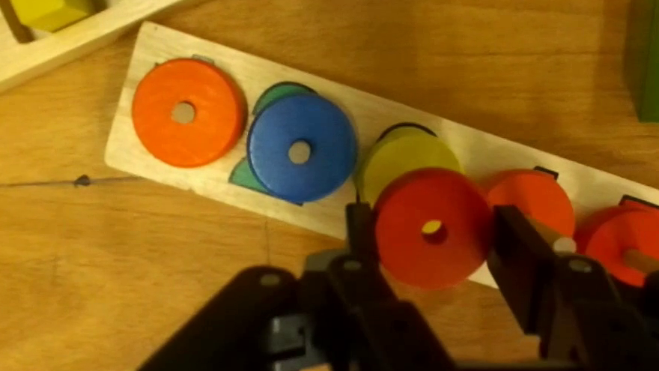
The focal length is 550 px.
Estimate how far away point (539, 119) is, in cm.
21.1
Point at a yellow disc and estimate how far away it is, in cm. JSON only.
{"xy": [410, 151], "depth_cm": 18.8}
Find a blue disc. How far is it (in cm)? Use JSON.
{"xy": [304, 118], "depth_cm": 19.0}
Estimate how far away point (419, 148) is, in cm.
18.8
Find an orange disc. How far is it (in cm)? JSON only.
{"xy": [191, 139], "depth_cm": 18.8}
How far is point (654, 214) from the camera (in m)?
0.199
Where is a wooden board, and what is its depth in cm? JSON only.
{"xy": [490, 154], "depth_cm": 20.6}
